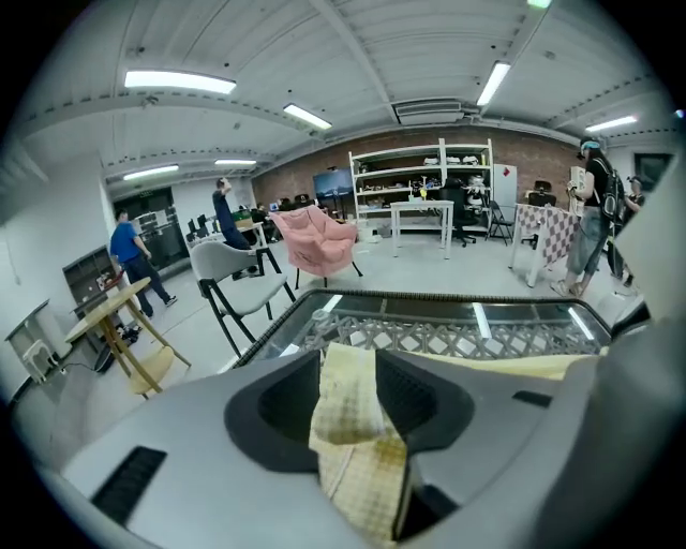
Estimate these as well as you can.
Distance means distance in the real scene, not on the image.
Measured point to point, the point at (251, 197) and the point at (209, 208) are 170.7 cm apart.
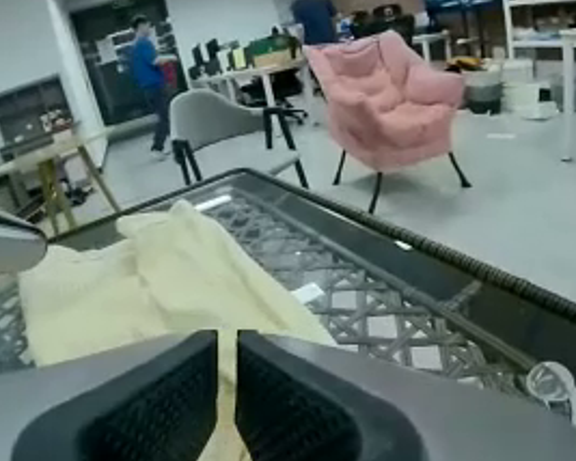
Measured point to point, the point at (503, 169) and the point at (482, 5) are 259.4 cm apart.
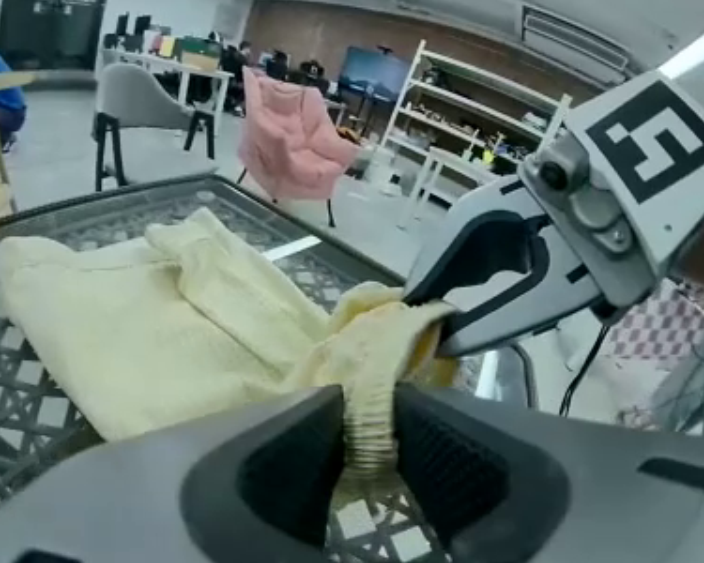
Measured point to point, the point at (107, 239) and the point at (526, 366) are 56.2 cm apart.
